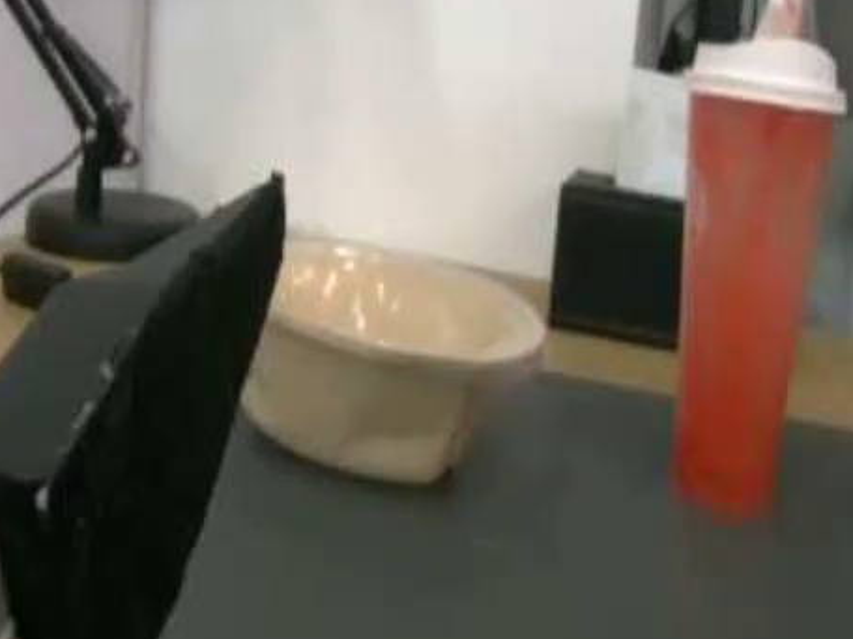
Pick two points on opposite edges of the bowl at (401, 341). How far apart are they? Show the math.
Real span ≈ 12.9 cm
Opposite edges: (364, 477), (425, 256)
Span in pixels = √((425 - 364)² + (477 - 256)²) = 229 px
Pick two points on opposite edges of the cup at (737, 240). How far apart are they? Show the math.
Real span ≈ 6.8 cm
Opposite edges: (683, 239), (814, 243)
Span in pixels = √((814 - 683)² + (243 - 239)²) = 131 px
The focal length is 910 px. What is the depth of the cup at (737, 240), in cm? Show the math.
Distance from the camera = focal length × real span / span in pixels = 910 × 6.8 / 131 = 47.2 cm
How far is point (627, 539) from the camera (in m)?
0.45
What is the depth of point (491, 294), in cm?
53.3
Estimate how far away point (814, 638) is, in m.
0.39
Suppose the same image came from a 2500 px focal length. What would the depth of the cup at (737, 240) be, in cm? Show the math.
Distance from the camera = focal length × real span / span in pixels = 2500 × 6.8 / 131 = 129.8 cm
